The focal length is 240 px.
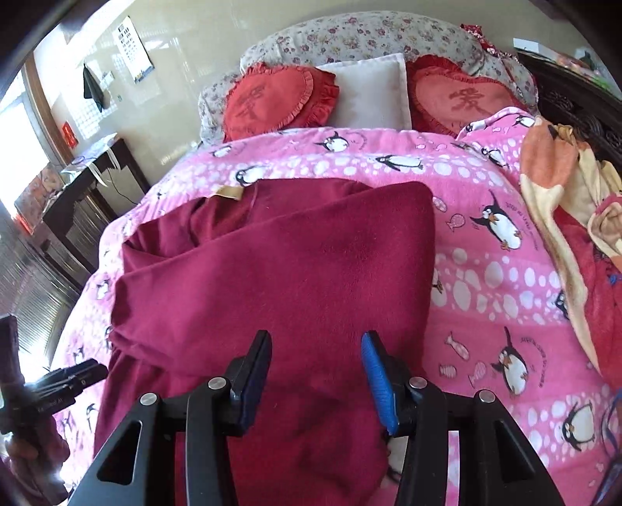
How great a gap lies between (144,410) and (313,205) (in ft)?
0.649

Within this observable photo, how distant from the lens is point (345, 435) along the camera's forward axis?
0.132 meters

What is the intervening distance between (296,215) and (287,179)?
9.3 cm

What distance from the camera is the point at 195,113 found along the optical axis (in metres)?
1.020

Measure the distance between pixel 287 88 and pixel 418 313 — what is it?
0.650m

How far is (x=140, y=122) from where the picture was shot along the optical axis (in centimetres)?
103.0

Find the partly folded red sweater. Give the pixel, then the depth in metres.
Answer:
(280, 265), 0.180 metres

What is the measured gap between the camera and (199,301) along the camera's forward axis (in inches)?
7.76

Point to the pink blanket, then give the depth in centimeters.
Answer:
(486, 164), 20.0 centimeters

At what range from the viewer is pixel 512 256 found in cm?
15.7

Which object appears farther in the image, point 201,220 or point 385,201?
point 201,220

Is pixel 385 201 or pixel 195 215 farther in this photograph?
pixel 195 215

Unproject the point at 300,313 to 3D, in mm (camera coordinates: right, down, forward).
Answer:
(-9, 25, 163)

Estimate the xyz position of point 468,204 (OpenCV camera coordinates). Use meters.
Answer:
(0.145, -0.067, 0.183)

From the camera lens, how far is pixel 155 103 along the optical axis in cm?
93.2

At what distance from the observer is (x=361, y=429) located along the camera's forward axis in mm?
128

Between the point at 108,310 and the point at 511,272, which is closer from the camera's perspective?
the point at 511,272

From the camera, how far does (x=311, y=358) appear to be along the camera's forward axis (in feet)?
0.481

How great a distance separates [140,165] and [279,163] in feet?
5.776
